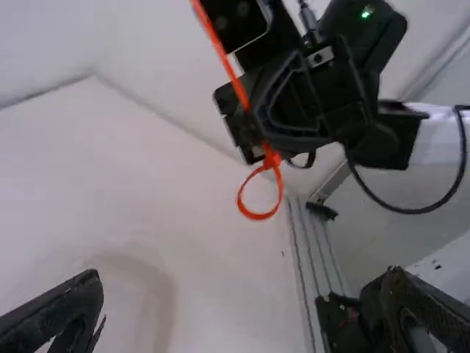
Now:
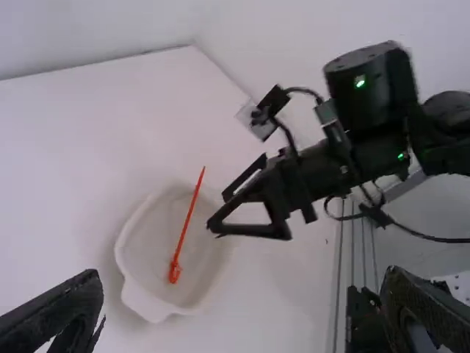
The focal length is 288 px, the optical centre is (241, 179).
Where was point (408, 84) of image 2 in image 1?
moved
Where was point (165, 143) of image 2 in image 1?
[74, 200]
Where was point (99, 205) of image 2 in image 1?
out of view
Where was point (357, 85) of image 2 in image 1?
moved
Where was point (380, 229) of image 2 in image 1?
[329, 221]
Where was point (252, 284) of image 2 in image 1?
[215, 336]
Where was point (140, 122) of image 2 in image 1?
[36, 184]
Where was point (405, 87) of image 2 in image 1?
moved
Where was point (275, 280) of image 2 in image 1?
[238, 321]
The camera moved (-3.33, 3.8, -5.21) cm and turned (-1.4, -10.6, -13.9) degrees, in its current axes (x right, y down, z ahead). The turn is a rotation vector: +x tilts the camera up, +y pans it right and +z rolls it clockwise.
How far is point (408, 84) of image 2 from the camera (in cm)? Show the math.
In image 1: it moved, so can't triangulate
Estimated depth ≈ 24.0 cm
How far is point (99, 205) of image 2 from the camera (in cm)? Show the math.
In image 1: out of view, so can't triangulate
Estimated depth ≈ 39.0 cm
